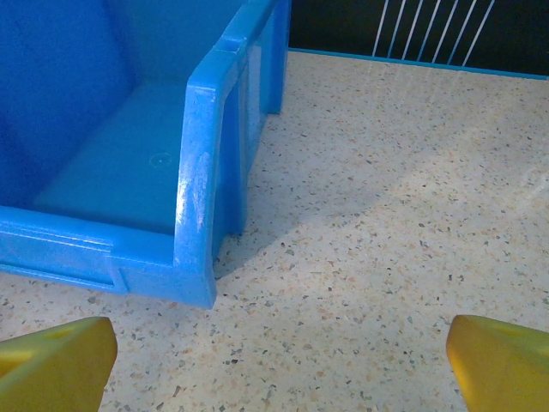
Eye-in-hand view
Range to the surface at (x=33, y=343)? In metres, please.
0.074 metres.
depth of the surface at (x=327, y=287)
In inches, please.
7.4 inches.
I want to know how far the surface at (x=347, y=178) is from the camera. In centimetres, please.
24.8 centimetres.
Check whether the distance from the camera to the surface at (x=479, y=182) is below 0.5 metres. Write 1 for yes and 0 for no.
1
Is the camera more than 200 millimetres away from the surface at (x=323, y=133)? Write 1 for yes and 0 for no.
1
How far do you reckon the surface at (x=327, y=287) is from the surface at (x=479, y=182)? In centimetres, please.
15.5 centimetres.
